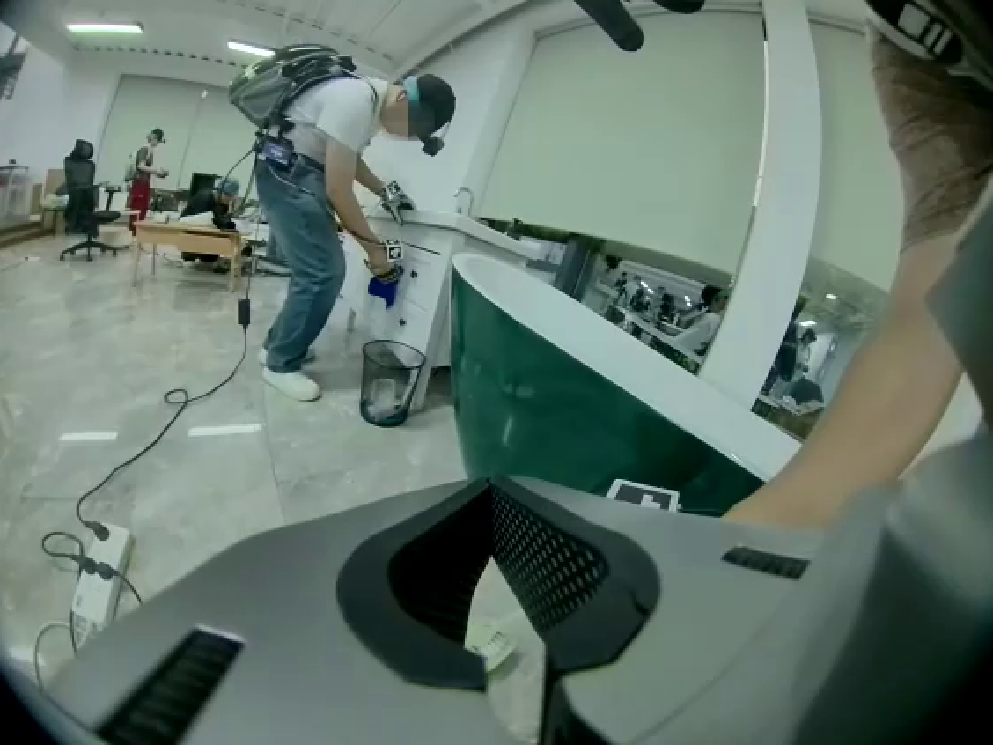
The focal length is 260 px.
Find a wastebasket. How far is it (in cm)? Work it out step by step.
Pixel: (389, 381)
Endpoints: (361, 382), (417, 386)
Size in pixels = √((417 − 361)² + (386 − 382)²) = 56 px
Real size ≈ 21.0 cm
Distance from the camera = focal length × real size / size in pixels = 260 × 21.0 / 56 = 97.5 cm
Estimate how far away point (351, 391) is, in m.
1.067
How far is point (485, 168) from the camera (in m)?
1.639
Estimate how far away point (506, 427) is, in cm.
45.0
